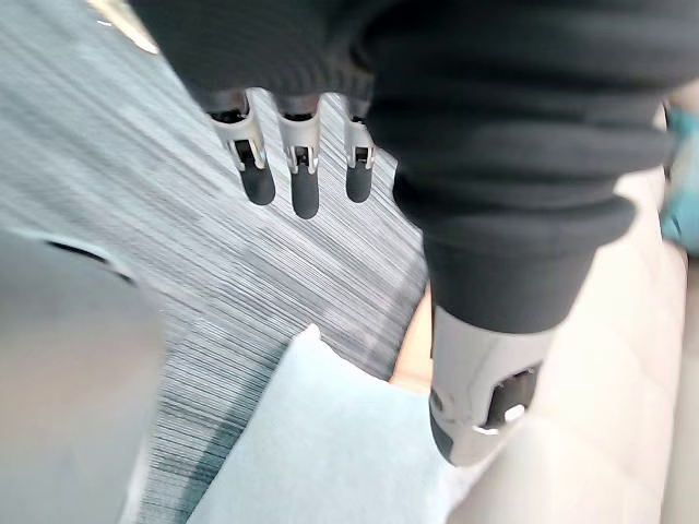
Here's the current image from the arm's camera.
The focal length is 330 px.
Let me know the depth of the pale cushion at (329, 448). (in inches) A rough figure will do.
Close to 16 inches.
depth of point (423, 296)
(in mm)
Around 810 millimeters.
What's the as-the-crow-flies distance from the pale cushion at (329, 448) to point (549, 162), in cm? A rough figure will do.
~44 centimeters
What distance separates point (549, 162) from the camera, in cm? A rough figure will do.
Roughly 5 centimeters.
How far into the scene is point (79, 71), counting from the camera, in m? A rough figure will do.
Roughly 0.47 meters.
